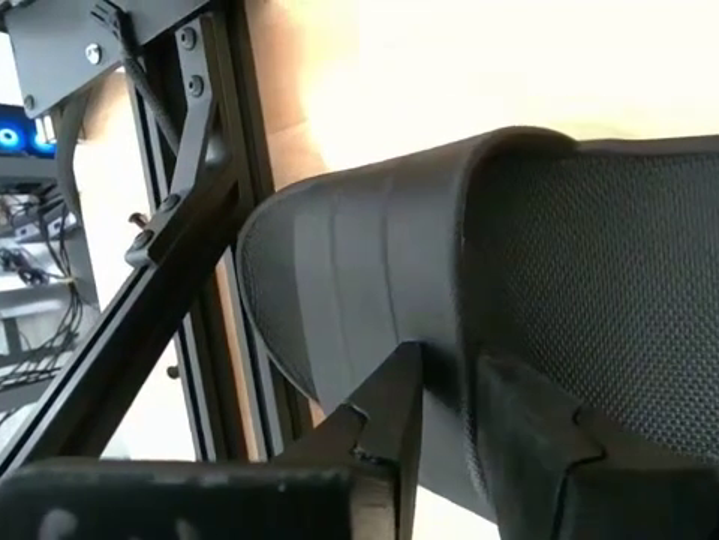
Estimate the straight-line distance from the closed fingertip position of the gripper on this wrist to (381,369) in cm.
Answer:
2.7

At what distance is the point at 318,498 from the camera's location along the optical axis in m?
0.035

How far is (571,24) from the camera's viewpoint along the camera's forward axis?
0.146m

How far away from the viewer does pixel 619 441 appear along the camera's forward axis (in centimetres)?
5.9

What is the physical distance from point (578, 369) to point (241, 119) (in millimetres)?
176

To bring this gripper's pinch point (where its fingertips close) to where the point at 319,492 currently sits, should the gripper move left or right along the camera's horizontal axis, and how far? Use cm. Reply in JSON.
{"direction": "left", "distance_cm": 1.9}

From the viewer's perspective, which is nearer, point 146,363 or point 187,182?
point 146,363

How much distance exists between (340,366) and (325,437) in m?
0.081

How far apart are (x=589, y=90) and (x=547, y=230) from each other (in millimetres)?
58

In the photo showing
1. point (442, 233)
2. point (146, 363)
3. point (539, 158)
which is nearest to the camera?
point (442, 233)

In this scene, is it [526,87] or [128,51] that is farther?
[128,51]

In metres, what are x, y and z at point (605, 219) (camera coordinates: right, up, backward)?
(0.060, 0.012, -0.114)

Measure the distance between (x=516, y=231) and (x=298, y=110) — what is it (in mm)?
129

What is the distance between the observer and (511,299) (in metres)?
0.119

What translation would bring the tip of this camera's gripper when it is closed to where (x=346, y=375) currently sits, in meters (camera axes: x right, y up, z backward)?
(-0.020, -0.011, -0.032)

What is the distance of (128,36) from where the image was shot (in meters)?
0.236

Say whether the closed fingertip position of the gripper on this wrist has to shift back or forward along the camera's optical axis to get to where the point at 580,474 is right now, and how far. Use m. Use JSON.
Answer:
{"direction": "back", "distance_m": 0.060}

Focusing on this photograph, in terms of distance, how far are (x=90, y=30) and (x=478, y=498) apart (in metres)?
0.278

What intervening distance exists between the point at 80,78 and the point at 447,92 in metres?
0.210

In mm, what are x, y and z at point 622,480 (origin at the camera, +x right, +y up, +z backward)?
(23, -19, -41)

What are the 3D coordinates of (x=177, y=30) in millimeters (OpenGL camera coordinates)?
(-81, 107, -222)

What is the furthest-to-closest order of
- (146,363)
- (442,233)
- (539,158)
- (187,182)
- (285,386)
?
1. (285,386)
2. (187,182)
3. (146,363)
4. (539,158)
5. (442,233)

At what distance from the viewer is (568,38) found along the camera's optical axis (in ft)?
0.482

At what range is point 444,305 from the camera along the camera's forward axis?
0.100 m

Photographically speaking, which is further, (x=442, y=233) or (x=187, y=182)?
(x=187, y=182)

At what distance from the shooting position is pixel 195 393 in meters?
0.252

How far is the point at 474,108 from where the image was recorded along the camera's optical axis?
0.551 ft
